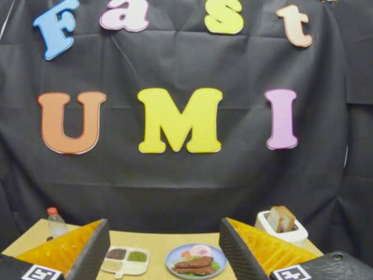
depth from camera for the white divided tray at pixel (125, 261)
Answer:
0.587 metres
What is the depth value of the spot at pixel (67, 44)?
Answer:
0.798 metres
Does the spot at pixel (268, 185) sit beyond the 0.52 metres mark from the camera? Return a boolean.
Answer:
True
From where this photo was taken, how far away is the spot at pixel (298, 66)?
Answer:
0.914 metres
